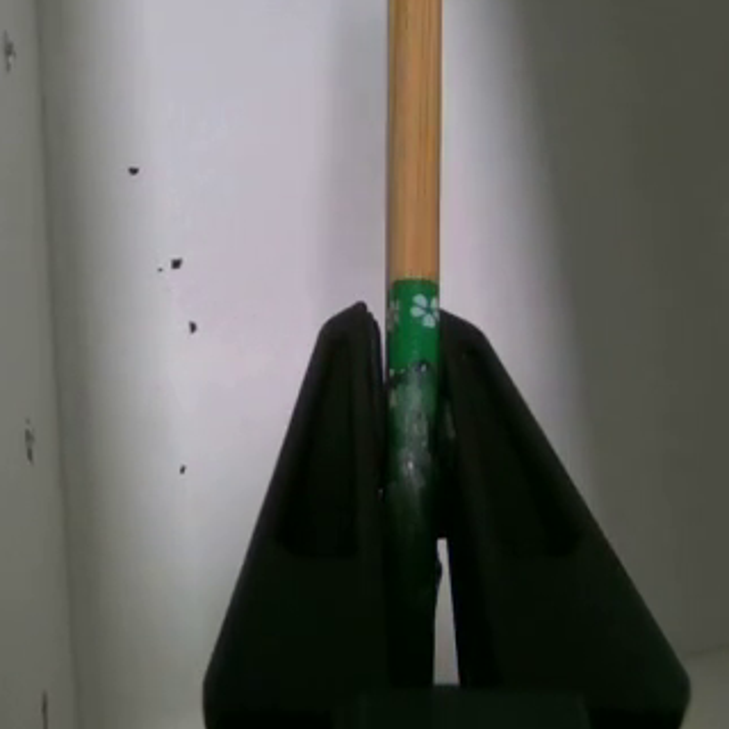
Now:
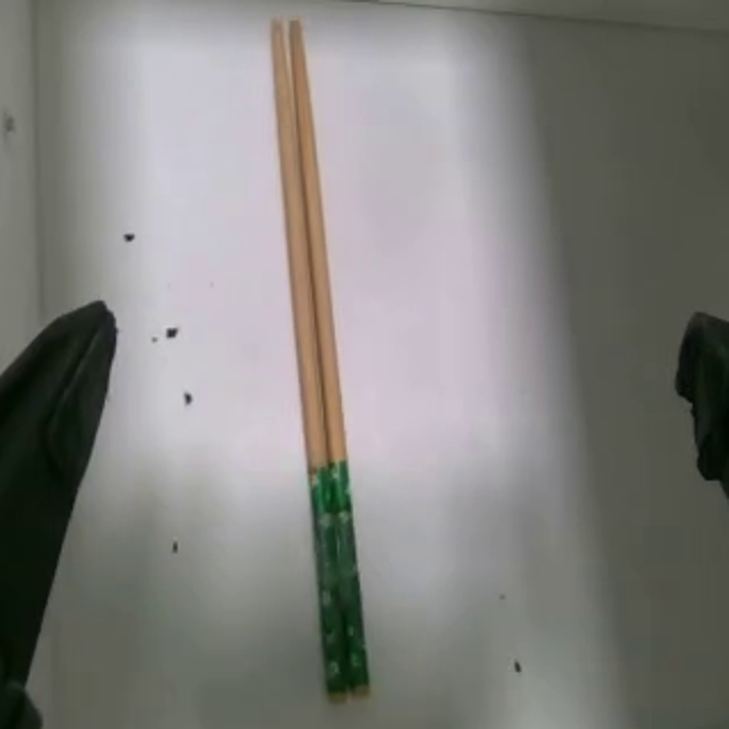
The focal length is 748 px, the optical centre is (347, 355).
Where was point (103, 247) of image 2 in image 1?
[107, 182]
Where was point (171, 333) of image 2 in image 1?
[176, 264]
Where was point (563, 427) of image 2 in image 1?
[569, 357]
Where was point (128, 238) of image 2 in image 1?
[132, 171]
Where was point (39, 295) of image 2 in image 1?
[48, 225]
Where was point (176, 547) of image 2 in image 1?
[183, 470]
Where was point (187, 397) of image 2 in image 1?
[192, 326]
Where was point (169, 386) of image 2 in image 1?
[174, 315]
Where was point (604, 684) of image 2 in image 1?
hidden
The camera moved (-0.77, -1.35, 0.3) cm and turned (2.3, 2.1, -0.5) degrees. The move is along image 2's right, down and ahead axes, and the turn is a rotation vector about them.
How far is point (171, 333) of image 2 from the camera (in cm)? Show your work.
In image 1: (176, 264)
Lens distortion: small
Corrected for the turn = (176, 264) rotated by (-2.3, -2.1, 0.5) degrees = (148, 292)
Parallax in y = 292 - 333 = -41 px
Pixels from centre = 292 - 355 = -63 px
Depth = (focal length * move down - pixels from centre * move ahead) / parallax = (748 * (-1.35) - (-63) * 0.3) / (-41) = (-1009.8 - (-18.9)) / (-41) = -990.9 / (-41) = 24.2 cm
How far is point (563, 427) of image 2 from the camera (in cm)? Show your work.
In image 1: (569, 357)
Lens distortion: small
Corrected for the turn = (569, 357) rotated by (-2.3, -2.1, 0.5) degrees = (540, 389)
Parallax in y = 389 - 427 = -38 px
Pixels from centre = 389 - 355 = 34 px
Depth = (focal length * move down - pixels from centre * move ahead) / parallax = (748 * (-1.35) - 34 * 0.3) / (-38) = (-1009.8 - 10.2) / (-38) = -1020 / (-38) = 26.8 cm
